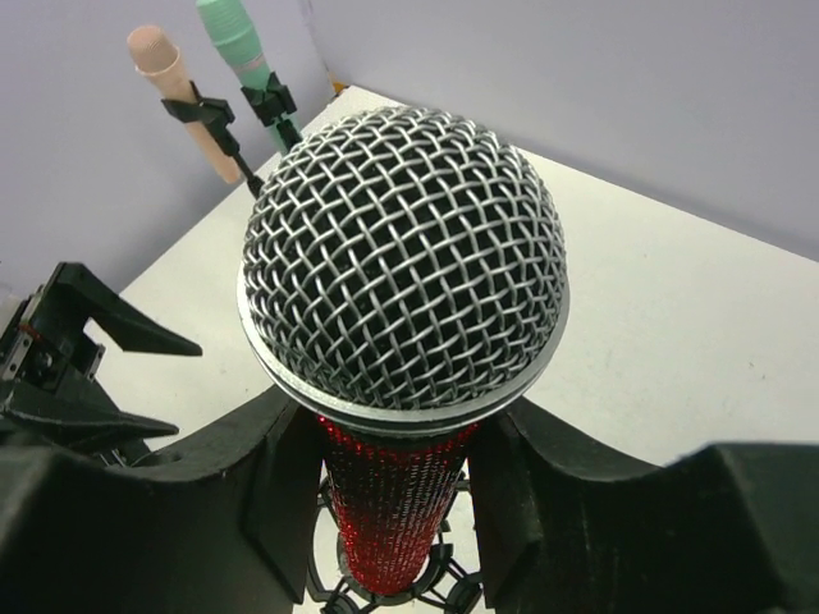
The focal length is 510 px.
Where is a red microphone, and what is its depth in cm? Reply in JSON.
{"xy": [405, 287], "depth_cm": 7.9}
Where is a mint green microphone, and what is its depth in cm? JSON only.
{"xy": [225, 19], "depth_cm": 47.5}
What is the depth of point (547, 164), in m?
0.776
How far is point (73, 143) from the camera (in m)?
0.735
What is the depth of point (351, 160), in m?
0.084
